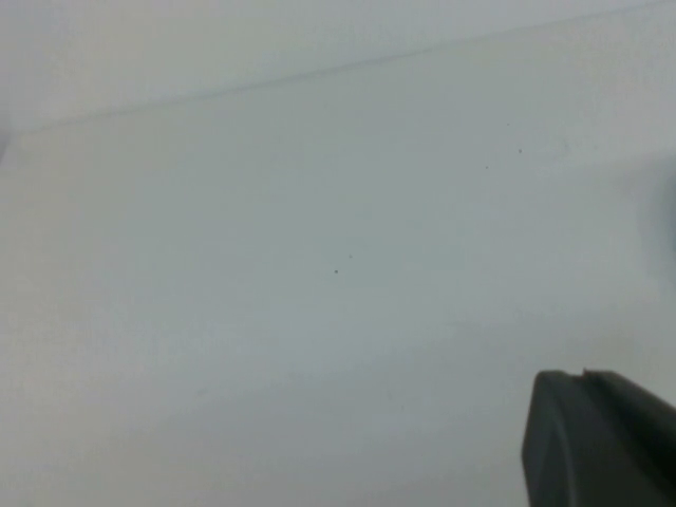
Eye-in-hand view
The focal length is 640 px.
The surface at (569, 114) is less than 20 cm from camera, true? Nope.
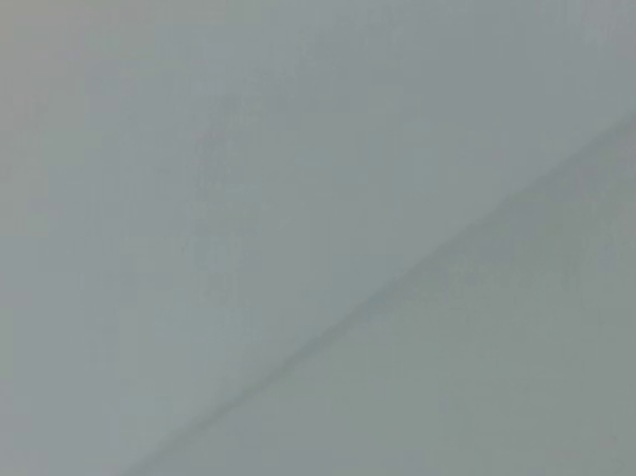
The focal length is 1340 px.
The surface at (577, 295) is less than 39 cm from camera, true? Nope.
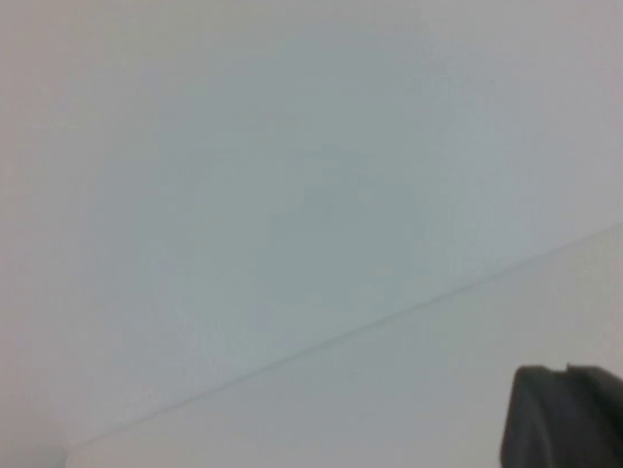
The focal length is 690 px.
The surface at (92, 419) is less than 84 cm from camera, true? Yep.
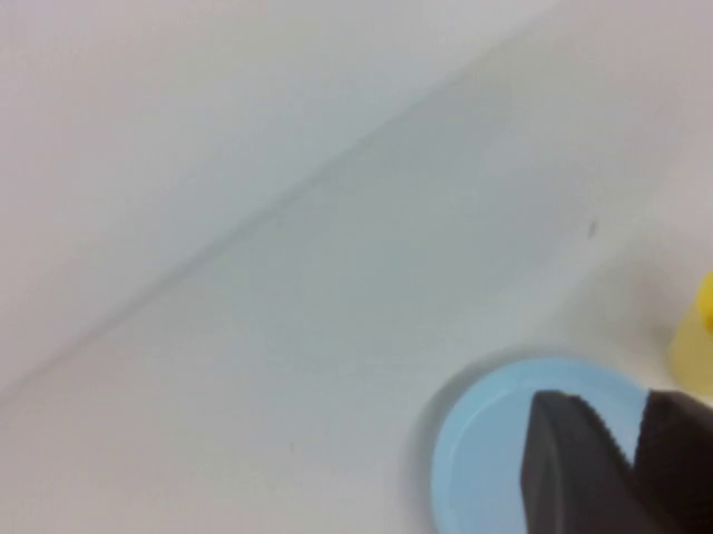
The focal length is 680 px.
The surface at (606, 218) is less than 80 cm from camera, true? Yep.
